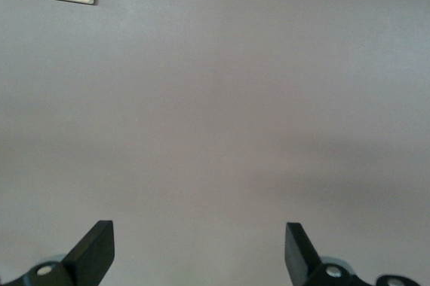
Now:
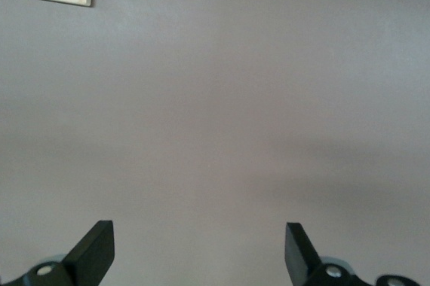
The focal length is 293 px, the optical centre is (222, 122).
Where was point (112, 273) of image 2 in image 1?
[117, 267]
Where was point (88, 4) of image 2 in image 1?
[91, 2]
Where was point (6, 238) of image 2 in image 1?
[13, 233]
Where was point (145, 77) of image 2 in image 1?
[148, 73]
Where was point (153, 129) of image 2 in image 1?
[156, 125]
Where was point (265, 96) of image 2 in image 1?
[266, 92]
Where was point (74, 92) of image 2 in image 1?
[78, 89]
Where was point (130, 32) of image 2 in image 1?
[133, 29]
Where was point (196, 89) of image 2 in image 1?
[198, 86]
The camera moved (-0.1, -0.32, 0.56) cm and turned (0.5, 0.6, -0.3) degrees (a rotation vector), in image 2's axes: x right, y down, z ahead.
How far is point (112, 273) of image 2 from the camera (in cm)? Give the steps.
In image 1: (117, 267)
Lens distortion: small
With the camera's turn undone = (117, 267) rotated by (-0.5, -0.6, 0.3) degrees = (112, 270)
Parallax in y = 270 − 273 = -3 px, too small to triangulate
Depth by eye ≈ 64.4 cm
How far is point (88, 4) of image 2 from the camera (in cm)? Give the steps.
In image 1: (91, 2)
Lens distortion: small
With the camera's turn undone = (91, 2) rotated by (-0.5, -0.6, 0.3) degrees = (88, 4)
Parallax in x = 88 − 88 = 0 px, too small to triangulate
Depth by eye ≈ 52.4 cm
